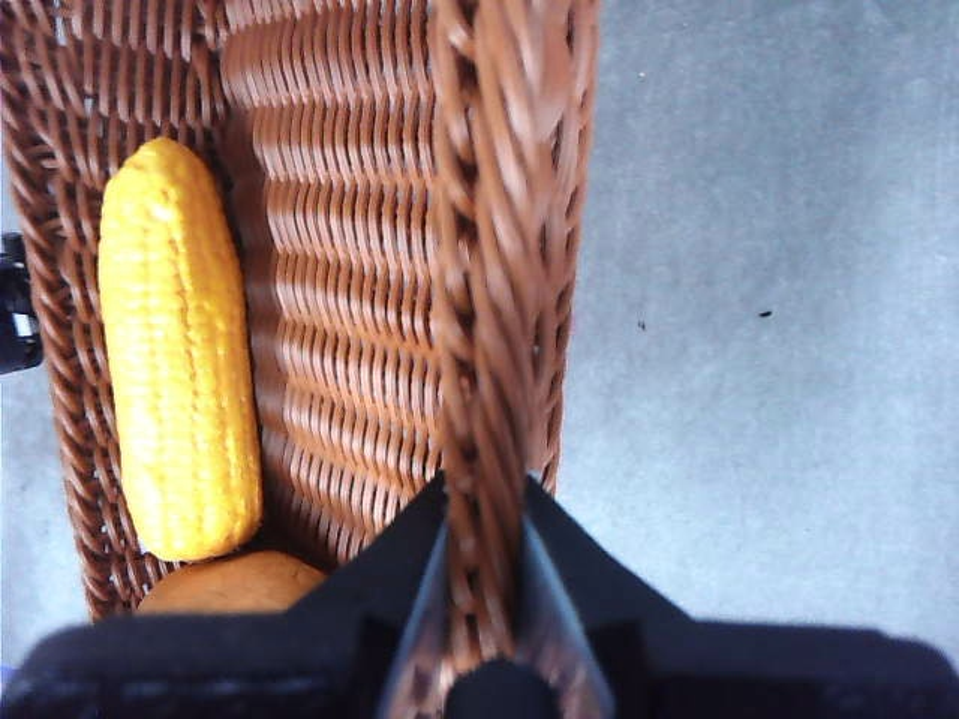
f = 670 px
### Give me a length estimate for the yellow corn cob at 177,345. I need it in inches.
5.3 in end to end.

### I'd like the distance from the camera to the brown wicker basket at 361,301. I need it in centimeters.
19.5 cm or so.

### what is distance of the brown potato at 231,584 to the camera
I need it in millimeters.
215 mm or so.

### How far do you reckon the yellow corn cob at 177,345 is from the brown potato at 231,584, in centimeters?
7.8 cm or so.

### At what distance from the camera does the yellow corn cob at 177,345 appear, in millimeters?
211 mm, roughly.

